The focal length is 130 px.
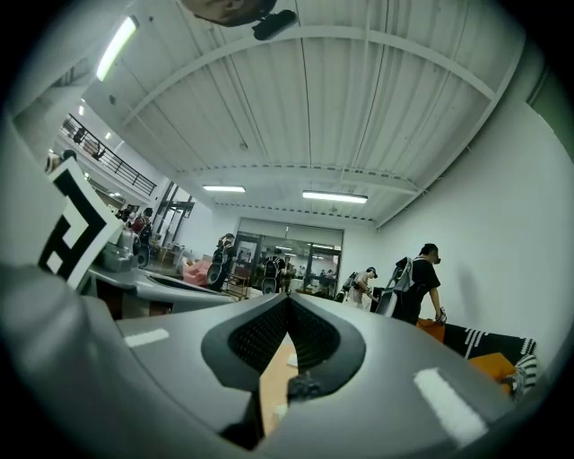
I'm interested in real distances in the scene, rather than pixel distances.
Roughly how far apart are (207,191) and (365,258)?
4.92 m

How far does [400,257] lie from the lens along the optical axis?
7.278 ft

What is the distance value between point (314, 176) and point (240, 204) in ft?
9.66

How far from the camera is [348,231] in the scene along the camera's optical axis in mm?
3595

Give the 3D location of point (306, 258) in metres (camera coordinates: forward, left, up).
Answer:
(3.816, -0.504, -0.869)

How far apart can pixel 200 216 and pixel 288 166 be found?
430.8cm

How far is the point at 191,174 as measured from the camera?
2.73 m

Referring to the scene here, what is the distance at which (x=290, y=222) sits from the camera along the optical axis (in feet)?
13.37

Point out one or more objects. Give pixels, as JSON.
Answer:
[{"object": "tabletop", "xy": [273, 381]}]

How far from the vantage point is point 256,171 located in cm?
233.4

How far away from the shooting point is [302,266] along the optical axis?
3.77m

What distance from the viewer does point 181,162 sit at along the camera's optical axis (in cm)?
247.9

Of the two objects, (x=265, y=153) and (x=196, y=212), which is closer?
(x=265, y=153)

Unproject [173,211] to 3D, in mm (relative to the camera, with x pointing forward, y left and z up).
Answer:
(5579, 5739, 858)

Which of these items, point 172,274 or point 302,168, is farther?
point 172,274

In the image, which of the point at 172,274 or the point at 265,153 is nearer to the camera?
the point at 265,153

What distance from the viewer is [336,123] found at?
51.89 inches

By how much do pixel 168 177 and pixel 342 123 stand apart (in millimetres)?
4031
